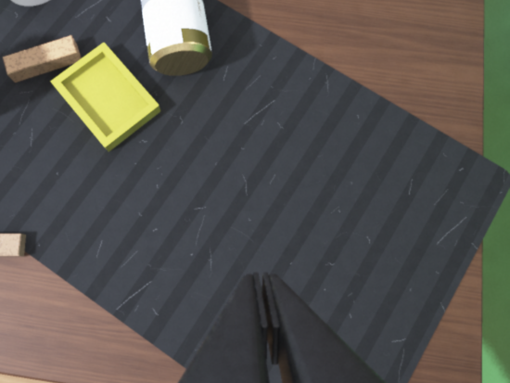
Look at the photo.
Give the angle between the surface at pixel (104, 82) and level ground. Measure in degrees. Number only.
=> 0
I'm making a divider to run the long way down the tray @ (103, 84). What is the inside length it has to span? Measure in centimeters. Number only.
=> 7
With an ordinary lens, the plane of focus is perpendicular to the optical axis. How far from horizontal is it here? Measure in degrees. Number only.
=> 12
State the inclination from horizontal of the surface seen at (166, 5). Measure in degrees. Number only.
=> 11
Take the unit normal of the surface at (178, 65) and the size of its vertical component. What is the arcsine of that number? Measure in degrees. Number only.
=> 0
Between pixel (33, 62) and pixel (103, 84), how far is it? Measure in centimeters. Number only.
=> 6
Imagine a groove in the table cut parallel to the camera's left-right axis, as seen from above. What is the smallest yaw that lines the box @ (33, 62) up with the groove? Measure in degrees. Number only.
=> 21
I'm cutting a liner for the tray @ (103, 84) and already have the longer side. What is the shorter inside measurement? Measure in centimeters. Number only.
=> 5
